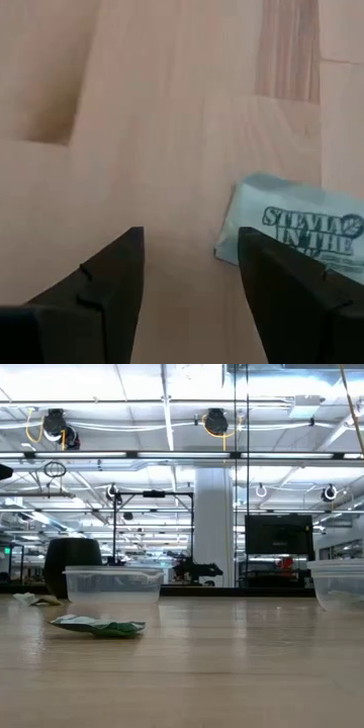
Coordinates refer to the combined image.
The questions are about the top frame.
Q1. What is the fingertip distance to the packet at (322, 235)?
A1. It measures 1.9 in.

